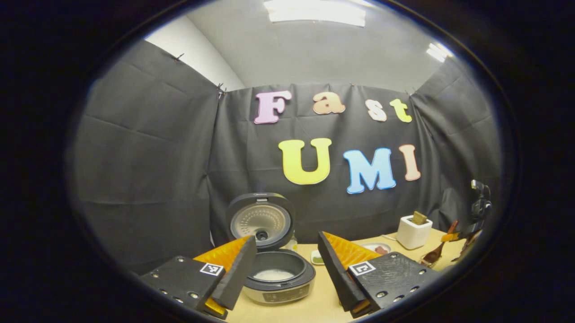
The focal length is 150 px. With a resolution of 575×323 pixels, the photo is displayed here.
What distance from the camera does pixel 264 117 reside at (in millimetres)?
1080

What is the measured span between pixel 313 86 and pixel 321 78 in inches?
72.64

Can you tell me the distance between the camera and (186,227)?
655 millimetres

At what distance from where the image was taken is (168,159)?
64.0 centimetres

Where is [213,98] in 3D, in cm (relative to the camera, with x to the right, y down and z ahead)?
(-69.5, -67.6, 108.7)

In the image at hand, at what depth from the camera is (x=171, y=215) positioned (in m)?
0.58

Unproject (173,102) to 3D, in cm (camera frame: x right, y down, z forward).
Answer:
(-76.7, -46.1, 65.5)

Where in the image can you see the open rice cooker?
(278, 280)

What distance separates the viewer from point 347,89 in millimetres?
1099

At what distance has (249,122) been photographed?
1078 mm

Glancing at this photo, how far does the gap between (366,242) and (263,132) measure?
110.6 cm

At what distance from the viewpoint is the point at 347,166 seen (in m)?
0.90

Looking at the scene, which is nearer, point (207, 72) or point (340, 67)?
point (207, 72)

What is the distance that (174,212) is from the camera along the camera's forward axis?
606 millimetres

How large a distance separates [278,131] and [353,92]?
32.57 inches

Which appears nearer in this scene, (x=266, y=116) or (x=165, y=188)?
(x=165, y=188)

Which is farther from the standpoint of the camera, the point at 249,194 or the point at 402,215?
the point at 402,215

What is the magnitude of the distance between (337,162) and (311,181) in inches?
8.70
